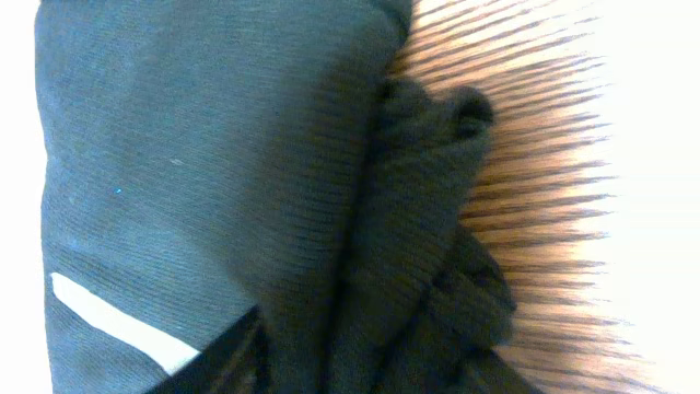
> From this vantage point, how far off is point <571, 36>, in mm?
Approx. 77 millimeters
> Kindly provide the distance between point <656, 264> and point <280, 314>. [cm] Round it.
Approx. 8 centimeters
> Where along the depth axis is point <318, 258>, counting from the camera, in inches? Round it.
Approx. 3 inches
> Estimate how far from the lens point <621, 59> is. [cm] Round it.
Approx. 7 centimeters
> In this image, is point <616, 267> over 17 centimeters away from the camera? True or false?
False
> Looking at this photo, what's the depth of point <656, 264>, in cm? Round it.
Approx. 7 centimeters
